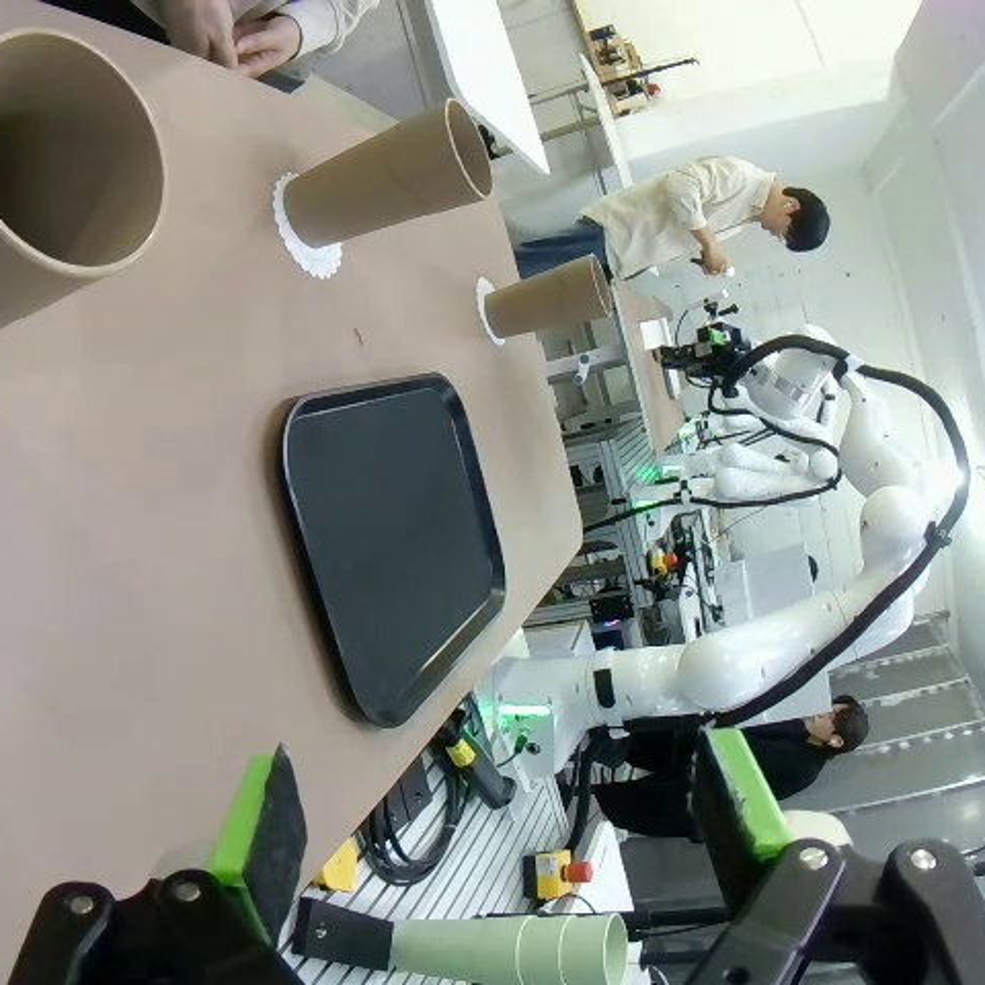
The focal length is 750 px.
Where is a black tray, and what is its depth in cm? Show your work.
Location: (384, 487)
Opposite edges: (357, 388), (435, 686)
Apparent size = √((435 − 357)² + (686 − 388)²) = 308 px
Actual size ≈ 26.3 cm
Distance from the camera = focal length × actual size / apparent size = 750 × 26.3 / 308 = 64.0 cm
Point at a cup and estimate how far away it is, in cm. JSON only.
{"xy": [23, 193], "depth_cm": 22.7}
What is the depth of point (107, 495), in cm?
35.8
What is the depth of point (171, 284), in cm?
42.8
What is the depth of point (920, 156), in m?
3.733
